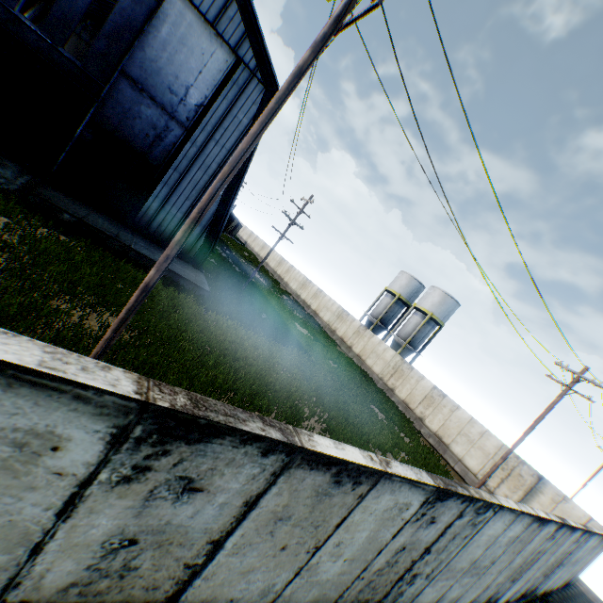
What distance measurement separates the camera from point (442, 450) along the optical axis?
22406mm

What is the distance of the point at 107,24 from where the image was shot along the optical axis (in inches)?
515

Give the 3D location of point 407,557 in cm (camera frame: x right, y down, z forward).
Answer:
(151, 365, 430)

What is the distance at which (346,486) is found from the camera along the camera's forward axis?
112 inches

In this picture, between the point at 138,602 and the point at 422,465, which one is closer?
the point at 138,602

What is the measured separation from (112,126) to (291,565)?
18.5 meters

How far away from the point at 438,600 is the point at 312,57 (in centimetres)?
1052

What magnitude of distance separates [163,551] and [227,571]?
78cm

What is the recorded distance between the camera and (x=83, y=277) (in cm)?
990

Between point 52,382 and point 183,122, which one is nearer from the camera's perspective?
point 52,382

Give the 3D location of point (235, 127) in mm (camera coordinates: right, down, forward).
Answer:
(-3676, -9621, 16688)

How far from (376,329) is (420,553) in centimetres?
3805

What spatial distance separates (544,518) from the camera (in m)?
6.79

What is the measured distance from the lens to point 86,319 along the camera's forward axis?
8352 mm

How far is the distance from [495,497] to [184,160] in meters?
18.5

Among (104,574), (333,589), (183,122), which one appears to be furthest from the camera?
(183,122)

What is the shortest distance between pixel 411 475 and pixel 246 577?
1.94 m

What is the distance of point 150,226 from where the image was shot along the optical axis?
55.9 ft

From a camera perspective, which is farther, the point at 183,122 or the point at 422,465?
the point at 422,465

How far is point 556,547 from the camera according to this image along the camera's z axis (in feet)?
29.9

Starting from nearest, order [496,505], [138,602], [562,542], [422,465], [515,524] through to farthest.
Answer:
[138,602]
[496,505]
[515,524]
[562,542]
[422,465]

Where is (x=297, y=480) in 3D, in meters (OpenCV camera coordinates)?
(-0.04, 1.49, 2.50)

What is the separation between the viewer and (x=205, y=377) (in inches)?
378
